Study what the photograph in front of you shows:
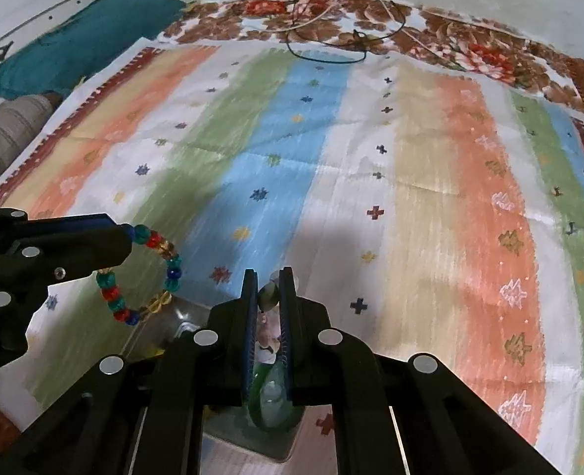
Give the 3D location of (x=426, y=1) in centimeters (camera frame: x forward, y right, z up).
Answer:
(64.7, 42.8, 69.5)

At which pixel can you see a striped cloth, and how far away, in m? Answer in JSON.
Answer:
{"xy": [422, 191], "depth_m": 0.361}

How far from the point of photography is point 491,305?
0.904 feet

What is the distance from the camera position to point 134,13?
660 millimetres

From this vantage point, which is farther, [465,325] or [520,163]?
[520,163]

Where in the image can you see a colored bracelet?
[145,275]

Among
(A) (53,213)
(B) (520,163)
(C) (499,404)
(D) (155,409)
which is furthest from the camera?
(B) (520,163)

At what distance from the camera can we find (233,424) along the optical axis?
0.719ft

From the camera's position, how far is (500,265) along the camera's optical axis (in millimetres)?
300

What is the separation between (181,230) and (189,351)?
0.288 meters

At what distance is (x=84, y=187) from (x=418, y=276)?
47.2cm

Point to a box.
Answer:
(259, 443)

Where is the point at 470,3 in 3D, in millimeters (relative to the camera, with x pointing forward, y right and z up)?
(595, 565, 681)

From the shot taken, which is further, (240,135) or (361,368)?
(240,135)

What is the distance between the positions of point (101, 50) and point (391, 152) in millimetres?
795

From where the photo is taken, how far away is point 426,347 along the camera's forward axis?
10.00 inches

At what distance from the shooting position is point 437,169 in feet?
1.256

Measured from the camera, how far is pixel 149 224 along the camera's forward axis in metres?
0.344

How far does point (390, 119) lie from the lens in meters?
0.445

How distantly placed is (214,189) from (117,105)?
14.78 inches

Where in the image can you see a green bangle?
(269, 403)
